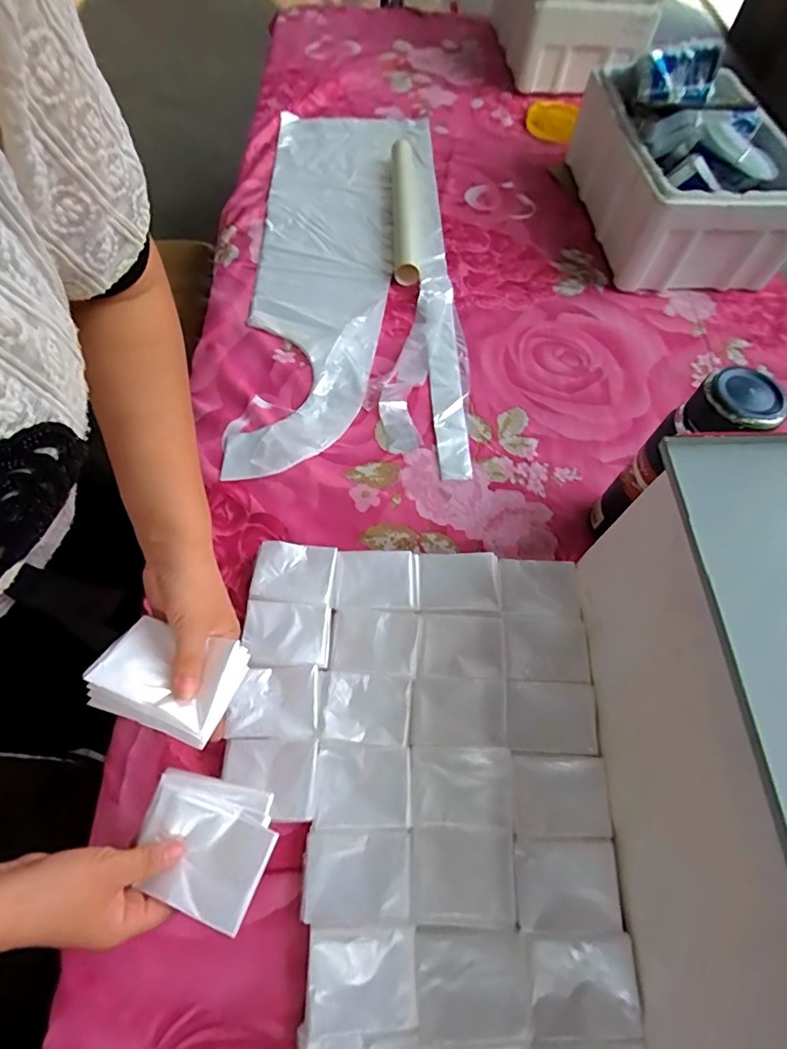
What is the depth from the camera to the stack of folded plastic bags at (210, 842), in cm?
37.2
